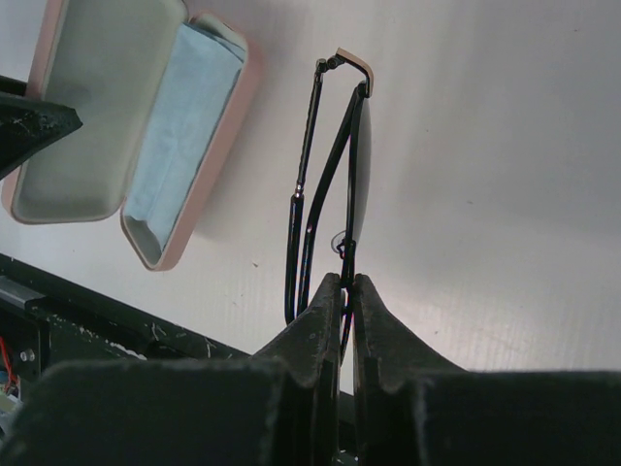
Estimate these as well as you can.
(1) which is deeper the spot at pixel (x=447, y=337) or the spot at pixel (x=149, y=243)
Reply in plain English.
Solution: For the spot at pixel (x=447, y=337) versus the spot at pixel (x=149, y=243), the deeper object is the spot at pixel (x=149, y=243).
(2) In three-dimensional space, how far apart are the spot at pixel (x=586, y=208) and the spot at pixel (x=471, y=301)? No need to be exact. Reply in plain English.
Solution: The estimated distance from the spot at pixel (x=471, y=301) to the spot at pixel (x=586, y=208) is 8 cm.
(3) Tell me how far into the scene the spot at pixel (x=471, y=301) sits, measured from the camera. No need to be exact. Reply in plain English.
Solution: Looking through the camera, the spot at pixel (x=471, y=301) is about 22 cm away.
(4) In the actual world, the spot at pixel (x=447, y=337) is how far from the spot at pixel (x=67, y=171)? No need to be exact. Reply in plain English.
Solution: Between the spot at pixel (x=447, y=337) and the spot at pixel (x=67, y=171), the distance is 25 cm.
